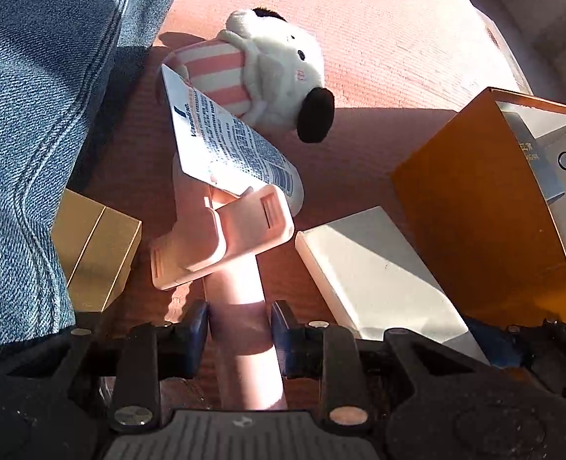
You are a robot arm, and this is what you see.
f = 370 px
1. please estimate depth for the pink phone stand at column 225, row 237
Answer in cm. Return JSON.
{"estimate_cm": 13.7}
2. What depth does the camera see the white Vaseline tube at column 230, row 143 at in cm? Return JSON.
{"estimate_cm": 16.0}
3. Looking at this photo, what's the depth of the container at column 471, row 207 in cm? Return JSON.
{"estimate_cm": 22.2}
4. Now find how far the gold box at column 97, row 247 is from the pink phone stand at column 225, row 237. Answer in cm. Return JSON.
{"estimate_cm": 5.4}
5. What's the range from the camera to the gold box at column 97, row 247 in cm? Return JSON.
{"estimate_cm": 13.6}
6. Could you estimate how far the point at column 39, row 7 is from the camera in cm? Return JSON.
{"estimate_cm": 11.4}
